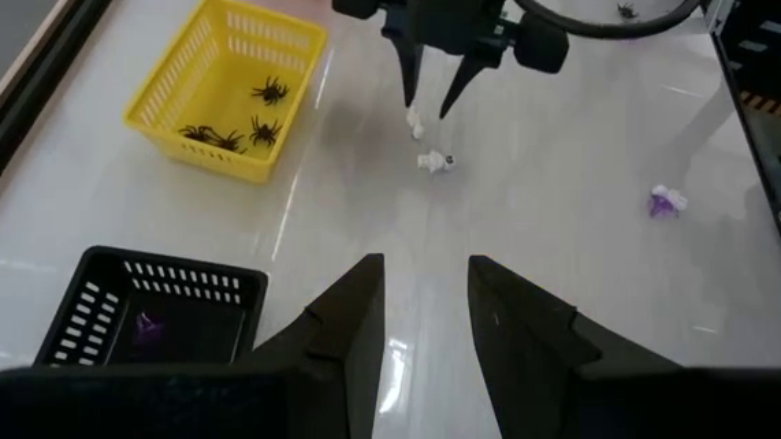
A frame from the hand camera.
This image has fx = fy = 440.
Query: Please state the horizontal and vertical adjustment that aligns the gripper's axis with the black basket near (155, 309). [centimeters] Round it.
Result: Left: 17 cm, then down: 12 cm
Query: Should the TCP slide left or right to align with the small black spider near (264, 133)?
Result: Left
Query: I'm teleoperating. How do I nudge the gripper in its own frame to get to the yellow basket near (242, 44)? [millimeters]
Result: Left: 148 mm, then up: 49 mm, then forward: 341 mm
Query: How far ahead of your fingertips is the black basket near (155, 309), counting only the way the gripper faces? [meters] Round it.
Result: 0.16 m
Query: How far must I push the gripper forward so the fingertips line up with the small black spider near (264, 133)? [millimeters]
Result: 286 mm
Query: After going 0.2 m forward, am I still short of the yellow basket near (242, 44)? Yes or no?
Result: Yes
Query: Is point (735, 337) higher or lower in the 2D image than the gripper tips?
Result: Lower
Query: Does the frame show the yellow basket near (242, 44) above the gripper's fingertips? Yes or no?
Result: Yes
